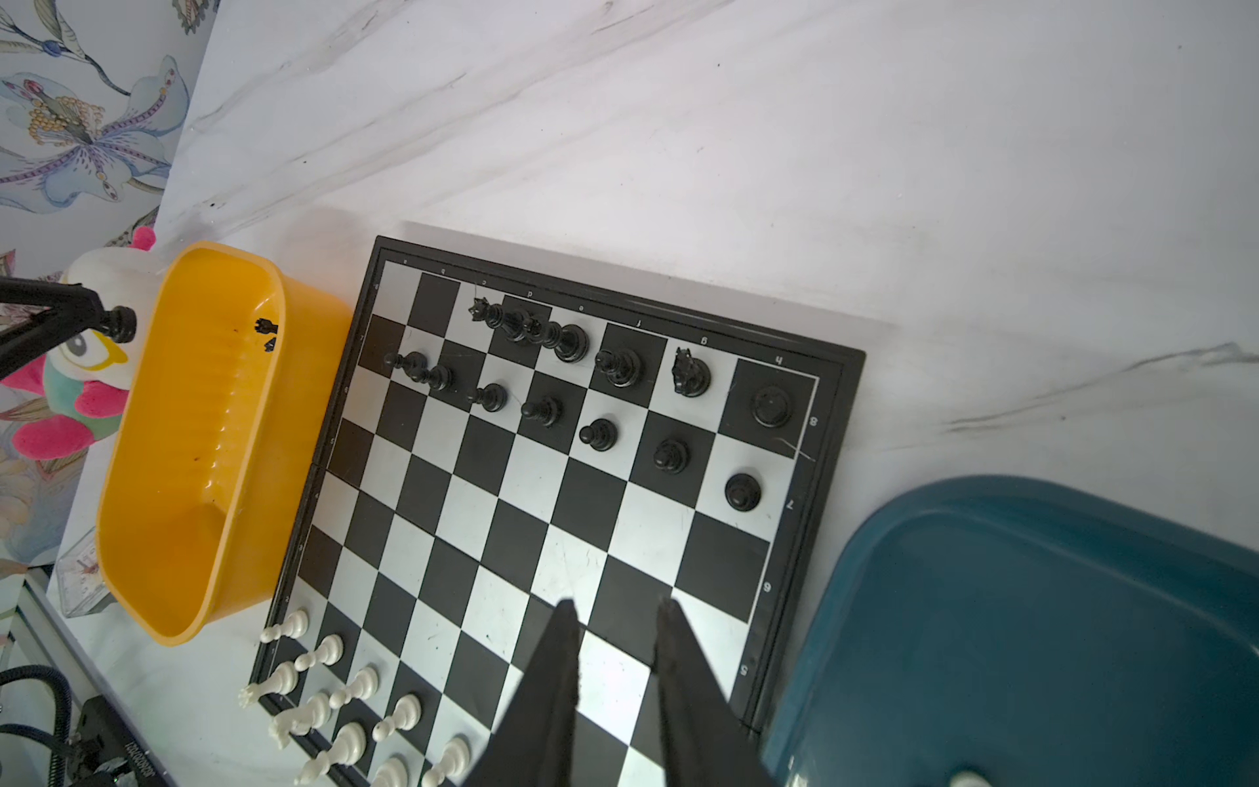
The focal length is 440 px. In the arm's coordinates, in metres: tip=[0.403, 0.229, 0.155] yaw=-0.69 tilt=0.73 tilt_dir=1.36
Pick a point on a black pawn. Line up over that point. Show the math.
Black pawn: at (597, 435)
Spot straight below the gripper: (707, 530)
Offset right in the picture ≈ -0.048 m
Offset up in the picture ≈ 0.041 m
Picture right, in the arm's axes = (cos(yaw), sin(yaw)) = (cos(-0.69), sin(-0.69)) = (0.771, -0.637)
Picture up, in the arm's axes = (-sin(yaw), cos(yaw)) = (0.637, 0.771)
Move = offset right · picture right + offset up · picture up = -0.048 · (0.771, -0.637) + 0.041 · (0.637, 0.771) = (-0.011, 0.062) m
Target = tip + move = (0.403, 0.229) + (-0.011, 0.062) = (0.392, 0.291) m
Distance to move = √((-0.011)² + 0.062²) = 0.063 m
Already lined up (within 0.02 m)? 0.063 ≥ 0.02, so no
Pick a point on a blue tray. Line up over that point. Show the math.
Blue tray: at (1033, 635)
Spot straight below the gripper: (707, 530)
Offset right in the picture ≈ 0.121 m
Offset up in the picture ≈ -0.032 m
Picture right, in the arm's axes = (cos(yaw), sin(yaw)) = (cos(-0.69), sin(-0.69)) = (0.771, -0.637)
Picture up, in the arm's axes = (-sin(yaw), cos(yaw)) = (0.637, 0.771)
Move = offset right · picture right + offset up · picture up = 0.121 · (0.771, -0.637) + (-0.032) · (0.637, 0.771) = (0.073, -0.102) m
Target = tip + move = (0.403, 0.229) + (0.073, -0.102) = (0.476, 0.127) m
Distance to move = √(0.073² + (-0.102)²) = 0.125 m
Already lined up (within 0.02 m)? 0.125 ≥ 0.02, so no
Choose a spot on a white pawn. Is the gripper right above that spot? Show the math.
White pawn: at (360, 686)
Spot straight below the gripper: (707, 530)
Offset right in the picture ≈ -0.207 m
Offset up in the picture ≈ -0.095 m
Picture right, in the arm's axes = (cos(yaw), sin(yaw)) = (cos(-0.69), sin(-0.69)) = (0.771, -0.637)
Picture up, in the arm's axes = (-sin(yaw), cos(yaw)) = (0.637, 0.771)
Move = offset right · picture right + offset up · picture up = -0.207 · (0.771, -0.637) + (-0.095) · (0.637, 0.771) = (-0.220, 0.059) m
Target = tip + move = (0.403, 0.229) + (-0.220, 0.059) = (0.183, 0.288) m
Distance to move = √((-0.220)² + 0.059²) = 0.228 m
Lined up (within 0.02 m)? 0.228 ≥ 0.02, so no
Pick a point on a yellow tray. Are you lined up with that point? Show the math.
Yellow tray: at (225, 405)
Spot straight below the gripper: (707, 530)
Offset right in the picture ≈ -0.417 m
Offset up in the picture ≈ 0.072 m
Picture right, in the arm's axes = (cos(yaw), sin(yaw)) = (cos(-0.69), sin(-0.69)) = (0.771, -0.637)
Picture up, in the arm's axes = (-sin(yaw), cos(yaw)) = (0.637, 0.771)
Move = offset right · picture right + offset up · picture up = -0.417 · (0.771, -0.637) + 0.072 · (0.637, 0.771) = (-0.276, 0.321) m
Target = tip + move = (0.403, 0.229) + (-0.276, 0.321) = (0.127, 0.550) m
Distance to move = √((-0.276)² + 0.321²) = 0.423 m
Lined up (within 0.02 m)? 0.423 ≥ 0.02, so no
